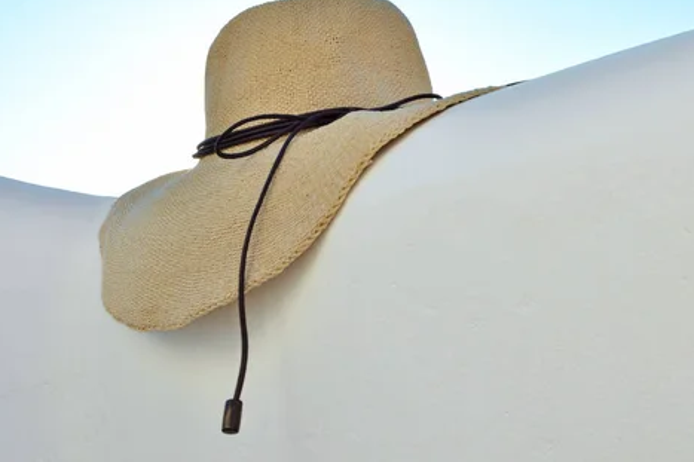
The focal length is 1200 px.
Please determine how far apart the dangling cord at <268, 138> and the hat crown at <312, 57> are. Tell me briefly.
Best guess: 104 millimetres.
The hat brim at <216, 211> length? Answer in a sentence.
It's about 339 millimetres long.
